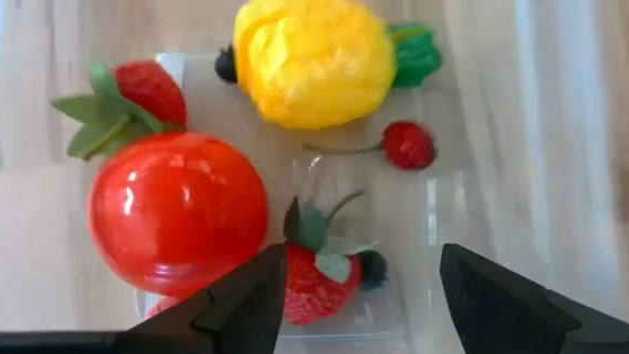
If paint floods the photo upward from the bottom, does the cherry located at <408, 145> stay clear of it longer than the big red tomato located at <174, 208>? Yes.
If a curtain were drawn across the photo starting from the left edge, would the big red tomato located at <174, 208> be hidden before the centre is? Yes.
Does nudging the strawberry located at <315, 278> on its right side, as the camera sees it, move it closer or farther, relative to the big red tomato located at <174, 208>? Closer.
